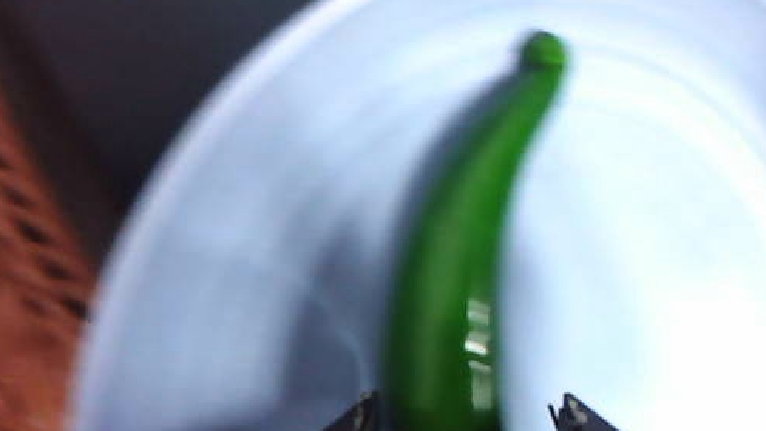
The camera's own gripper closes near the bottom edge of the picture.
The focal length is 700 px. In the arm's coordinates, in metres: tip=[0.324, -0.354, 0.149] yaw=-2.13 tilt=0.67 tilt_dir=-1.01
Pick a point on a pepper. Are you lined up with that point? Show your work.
Pepper: at (474, 246)
Spot straight below the gripper: (469, 419)
Error right in the picture: about 0.000 m
Error up in the picture: about 0.034 m
Picture right, in the arm's axes = (cos(yaw), sin(yaw)) = (cos(-2.13), sin(-2.13)) = (-0.531, -0.848)
Picture up, in the arm's axes = (-sin(yaw), cos(yaw)) = (0.848, -0.531)
Move = error right * picture right + error up * picture up = 0.000 * (-0.531, -0.848) + 0.034 * (0.848, -0.531) = (0.029, -0.018) m
New position = tip + move = (0.324, -0.354) + (0.029, -0.018) = (0.353, -0.372) m
Distance to move = sqrt(0.029^2 + (-0.018)^2) = 0.034 m
Lined up (within 0.02 m)? 0.034 >= 0.02, so no
